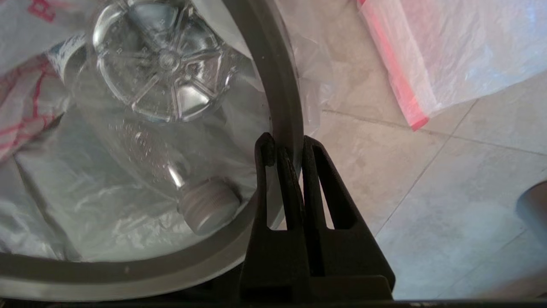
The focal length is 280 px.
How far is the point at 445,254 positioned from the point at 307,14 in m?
0.65

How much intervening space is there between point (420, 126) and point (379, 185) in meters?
0.14

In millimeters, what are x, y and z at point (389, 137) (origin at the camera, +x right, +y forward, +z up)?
(185, 433, 28)

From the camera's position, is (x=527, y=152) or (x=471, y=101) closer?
(x=471, y=101)

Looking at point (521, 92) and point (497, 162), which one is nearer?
point (521, 92)

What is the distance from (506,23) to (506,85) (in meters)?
0.09

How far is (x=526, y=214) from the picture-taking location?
502 millimetres

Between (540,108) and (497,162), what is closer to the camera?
(540,108)

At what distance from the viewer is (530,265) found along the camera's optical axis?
676 millimetres

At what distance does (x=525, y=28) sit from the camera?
0.940 ft

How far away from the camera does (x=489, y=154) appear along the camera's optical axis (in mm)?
445

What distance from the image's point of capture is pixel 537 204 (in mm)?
478

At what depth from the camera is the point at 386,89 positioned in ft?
1.23

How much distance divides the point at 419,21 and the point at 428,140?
20.0cm

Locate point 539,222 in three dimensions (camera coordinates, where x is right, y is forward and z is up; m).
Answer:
(0.472, 0.475, -0.120)

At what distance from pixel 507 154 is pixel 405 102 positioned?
0.22 meters

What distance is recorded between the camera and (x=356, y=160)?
0.47 meters

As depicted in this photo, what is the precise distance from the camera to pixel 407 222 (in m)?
0.57

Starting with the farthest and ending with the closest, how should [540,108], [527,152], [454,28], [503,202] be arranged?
[503,202]
[527,152]
[540,108]
[454,28]

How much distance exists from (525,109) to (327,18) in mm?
327

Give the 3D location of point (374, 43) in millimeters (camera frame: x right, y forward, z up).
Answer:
(124, 335, 139)

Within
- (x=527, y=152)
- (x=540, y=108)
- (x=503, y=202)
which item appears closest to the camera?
(x=540, y=108)

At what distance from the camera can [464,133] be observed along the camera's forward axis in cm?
41.9
